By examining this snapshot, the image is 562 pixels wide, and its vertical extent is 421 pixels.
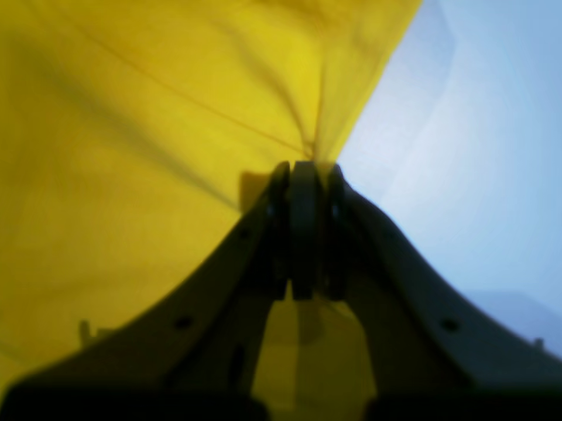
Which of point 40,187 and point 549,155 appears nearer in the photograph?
point 549,155

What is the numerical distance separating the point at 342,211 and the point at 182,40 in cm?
8.9

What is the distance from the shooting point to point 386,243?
7.6 centimetres

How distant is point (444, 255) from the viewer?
0.104 metres

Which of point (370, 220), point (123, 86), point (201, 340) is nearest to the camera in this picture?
point (201, 340)

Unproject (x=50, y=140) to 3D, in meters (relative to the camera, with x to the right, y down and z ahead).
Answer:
(-0.090, -0.028, 0.136)

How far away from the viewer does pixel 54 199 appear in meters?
0.139

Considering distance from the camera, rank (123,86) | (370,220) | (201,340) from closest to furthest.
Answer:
(201,340) → (370,220) → (123,86)

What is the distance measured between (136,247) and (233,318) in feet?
0.272

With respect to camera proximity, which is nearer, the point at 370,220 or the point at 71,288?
the point at 370,220

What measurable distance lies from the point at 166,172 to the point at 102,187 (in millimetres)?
28

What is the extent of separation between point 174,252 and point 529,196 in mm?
128

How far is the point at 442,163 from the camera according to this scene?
0.101 m

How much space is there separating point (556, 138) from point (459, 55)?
4.0 cm

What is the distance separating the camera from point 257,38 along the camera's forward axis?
4.67 inches

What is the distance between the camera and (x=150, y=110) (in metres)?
0.127

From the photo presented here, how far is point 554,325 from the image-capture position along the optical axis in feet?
0.322

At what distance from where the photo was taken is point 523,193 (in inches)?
3.75

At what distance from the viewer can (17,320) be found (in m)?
0.151

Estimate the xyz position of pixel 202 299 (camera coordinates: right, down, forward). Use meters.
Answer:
(-0.015, 0.018, 0.065)

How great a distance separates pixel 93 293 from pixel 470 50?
0.547 ft

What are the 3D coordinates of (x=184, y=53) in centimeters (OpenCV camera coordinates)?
(-3.5, -5.8, 12.4)
